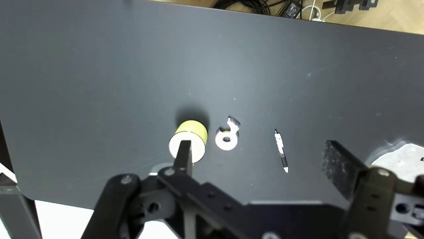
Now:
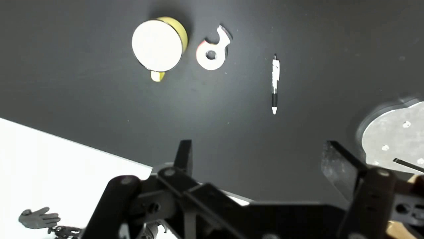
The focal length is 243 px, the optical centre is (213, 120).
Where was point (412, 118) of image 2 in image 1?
[404, 158]
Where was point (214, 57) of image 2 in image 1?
[229, 140]
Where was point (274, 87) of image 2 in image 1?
[281, 153]
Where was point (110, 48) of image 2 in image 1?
[152, 147]
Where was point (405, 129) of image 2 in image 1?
[402, 167]
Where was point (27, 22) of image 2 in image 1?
[93, 140]
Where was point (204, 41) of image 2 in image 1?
[219, 131]
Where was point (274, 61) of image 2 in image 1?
[276, 134]
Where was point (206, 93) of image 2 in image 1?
[229, 165]
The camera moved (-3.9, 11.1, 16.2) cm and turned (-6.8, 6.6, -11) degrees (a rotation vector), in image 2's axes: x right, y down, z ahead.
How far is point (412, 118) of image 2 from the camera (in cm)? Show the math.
Same point in image 1: (404, 158)
Lens distortion: small
Without the rotation = (404, 158) rotated by (6.8, -6.6, 11) degrees = (353, 157)
Disparity in x = 353 - 412 = -59 px
Pixels from centre = 353 - 213 = 140 px
Depth = (focal length * move right - pixels from centre * move ahead) / disparity = (243 * (-3.9) - 140 * 16.2) / (-59) = (-947.7 - 2268) / (-59) = -3215.7 / (-59) = 54.5 cm
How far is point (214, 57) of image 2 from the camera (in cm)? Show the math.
Same point in image 1: (229, 140)
Lens distortion: small
Without the rotation = (229, 140) rotated by (6.8, -6.6, 11) degrees = (200, 111)
Disparity in y = 111 - 57 = 54 px
Pixels from centre = 111 - 120 = -9 px
Depth = (focal length * move down - pixels from centre * move ahead) / disparity = (243 * 11.1 - (-9) * 16.2) / 54 = (2697.3 - (-145.8)) / 54 = 2843.1 / 54 = 52.6 cm
